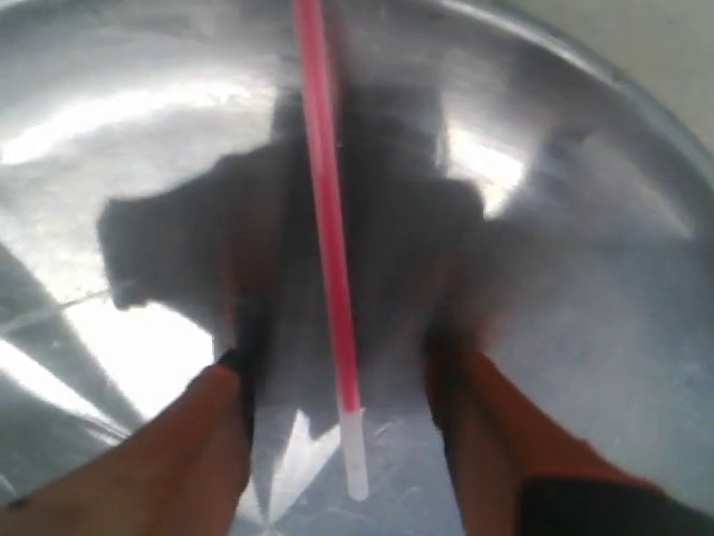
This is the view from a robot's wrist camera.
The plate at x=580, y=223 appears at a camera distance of 10 cm.
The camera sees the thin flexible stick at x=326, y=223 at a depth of 10 cm.
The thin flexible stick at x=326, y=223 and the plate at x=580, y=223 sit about 5 cm from each other.
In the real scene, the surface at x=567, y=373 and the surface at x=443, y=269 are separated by 4 cm, point to point.
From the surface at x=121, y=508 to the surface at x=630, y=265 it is 10 cm.
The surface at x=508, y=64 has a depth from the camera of 9 cm.
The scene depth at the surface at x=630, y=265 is 11 cm.
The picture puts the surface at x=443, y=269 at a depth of 11 cm.
